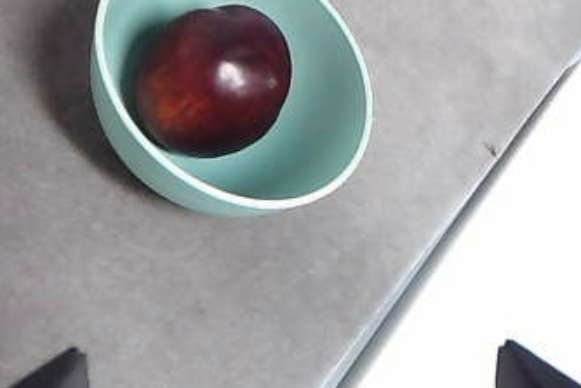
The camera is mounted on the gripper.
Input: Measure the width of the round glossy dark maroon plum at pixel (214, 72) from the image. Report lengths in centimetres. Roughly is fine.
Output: Approximately 6 centimeters.
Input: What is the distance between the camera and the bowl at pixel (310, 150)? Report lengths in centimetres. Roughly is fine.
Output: Approximately 34 centimeters.
